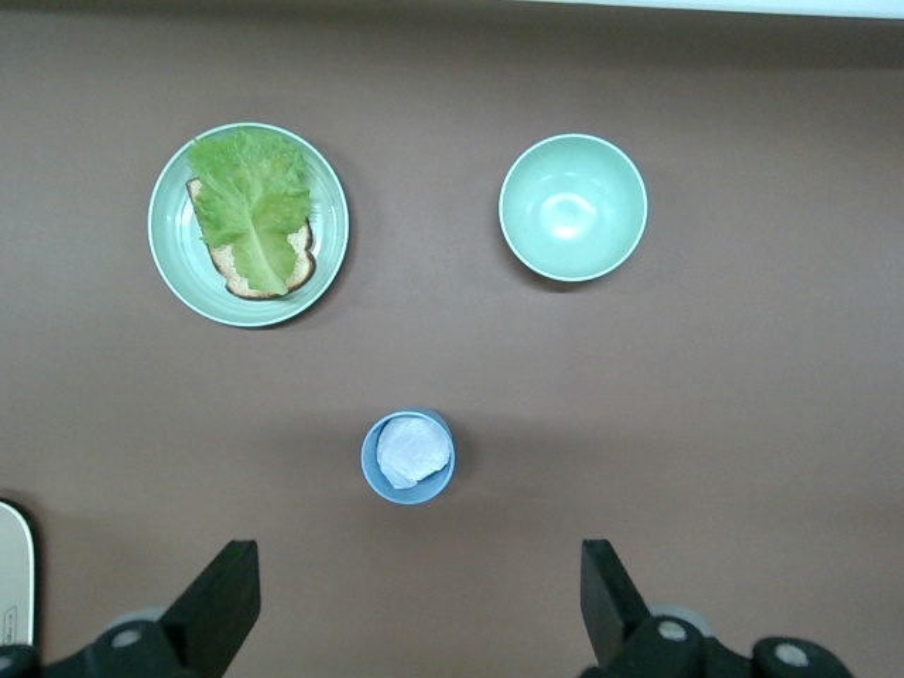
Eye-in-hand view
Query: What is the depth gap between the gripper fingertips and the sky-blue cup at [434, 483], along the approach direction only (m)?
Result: I'd say 0.315 metres.
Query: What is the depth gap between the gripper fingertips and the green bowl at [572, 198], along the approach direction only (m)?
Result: I'd say 0.385 metres.
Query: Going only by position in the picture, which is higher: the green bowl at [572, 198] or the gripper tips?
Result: The green bowl at [572, 198] is higher in the picture.
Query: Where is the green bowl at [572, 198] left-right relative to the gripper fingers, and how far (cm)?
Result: About 12.3 centimetres to the right.
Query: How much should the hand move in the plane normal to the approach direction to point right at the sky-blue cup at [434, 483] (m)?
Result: It's 0.010 metres to the left and 0.089 metres down.
